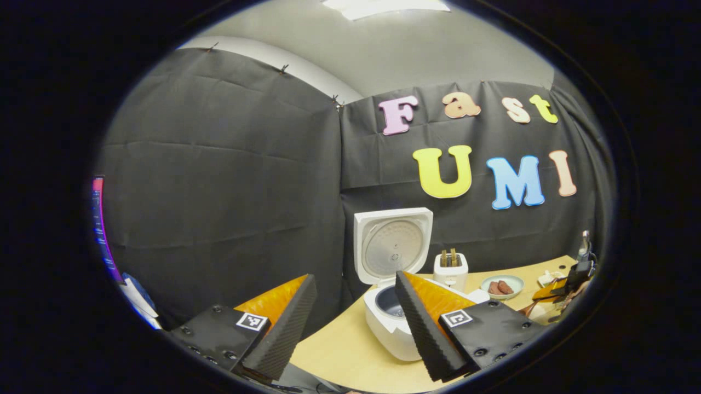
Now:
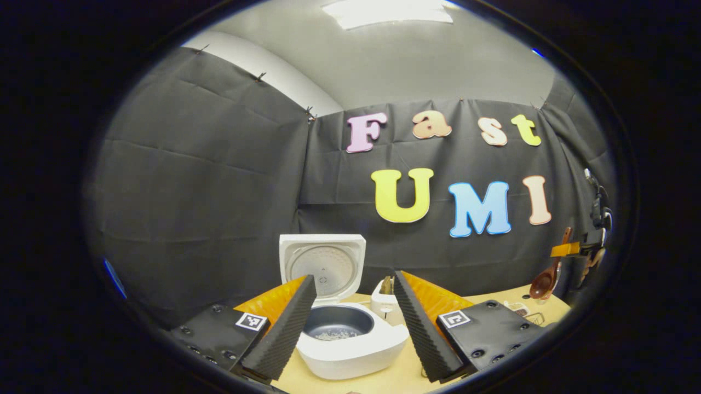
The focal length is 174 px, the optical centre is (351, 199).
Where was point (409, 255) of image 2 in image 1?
[457, 230]
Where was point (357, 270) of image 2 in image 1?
[425, 243]
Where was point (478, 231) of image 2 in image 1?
[517, 202]
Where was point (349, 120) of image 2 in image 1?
[380, 104]
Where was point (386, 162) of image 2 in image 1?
[425, 142]
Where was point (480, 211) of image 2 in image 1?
[517, 184]
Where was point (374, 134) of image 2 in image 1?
[408, 116]
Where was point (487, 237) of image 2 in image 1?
[525, 208]
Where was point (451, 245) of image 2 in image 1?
[494, 218]
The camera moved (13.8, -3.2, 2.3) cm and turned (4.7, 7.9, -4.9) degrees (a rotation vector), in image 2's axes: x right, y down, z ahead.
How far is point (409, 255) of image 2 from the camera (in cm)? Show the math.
In image 1: (457, 230)
Lens distortion: too large to triangulate
Estimated depth ≈ 85.5 cm
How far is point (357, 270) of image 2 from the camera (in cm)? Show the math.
In image 1: (425, 243)
Lens distortion: too large to triangulate
Estimated depth ≈ 52.6 cm
